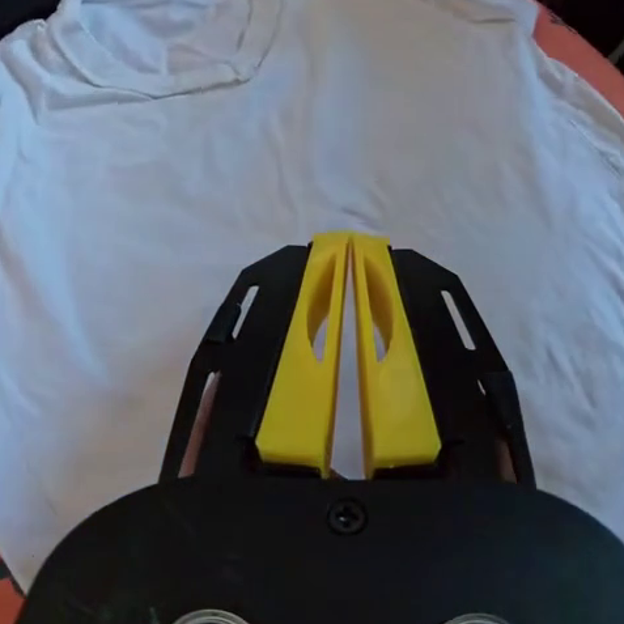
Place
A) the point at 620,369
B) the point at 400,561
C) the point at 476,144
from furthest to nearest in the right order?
the point at 476,144
the point at 620,369
the point at 400,561

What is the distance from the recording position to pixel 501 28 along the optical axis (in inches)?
9.97

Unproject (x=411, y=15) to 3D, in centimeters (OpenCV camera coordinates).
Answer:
(8.9, -26.3, 25.2)

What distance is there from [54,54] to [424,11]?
0.355 metres

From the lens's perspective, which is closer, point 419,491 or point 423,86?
point 419,491

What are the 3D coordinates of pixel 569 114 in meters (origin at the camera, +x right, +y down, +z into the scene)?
(0.205, -0.146, 0.217)

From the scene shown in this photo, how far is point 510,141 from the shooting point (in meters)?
0.205

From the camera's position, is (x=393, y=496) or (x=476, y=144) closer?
(x=393, y=496)

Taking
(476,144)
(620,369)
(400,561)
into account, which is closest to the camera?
(400,561)

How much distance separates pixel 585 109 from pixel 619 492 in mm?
282

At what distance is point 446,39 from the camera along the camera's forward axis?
0.787 ft

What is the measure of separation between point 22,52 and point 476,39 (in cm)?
42.7

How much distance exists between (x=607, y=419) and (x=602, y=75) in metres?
0.332

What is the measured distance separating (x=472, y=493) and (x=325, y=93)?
0.807 ft

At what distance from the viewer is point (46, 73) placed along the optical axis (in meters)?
0.223

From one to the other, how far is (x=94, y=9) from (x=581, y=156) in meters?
0.449

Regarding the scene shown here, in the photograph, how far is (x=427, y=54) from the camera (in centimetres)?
23.1

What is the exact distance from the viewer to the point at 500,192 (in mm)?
193

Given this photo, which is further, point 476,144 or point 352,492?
point 476,144

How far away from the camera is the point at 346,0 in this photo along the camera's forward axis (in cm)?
25.7

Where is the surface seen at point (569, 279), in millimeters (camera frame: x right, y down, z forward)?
(146, -12, 179)

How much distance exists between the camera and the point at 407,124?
210mm

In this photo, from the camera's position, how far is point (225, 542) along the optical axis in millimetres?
52
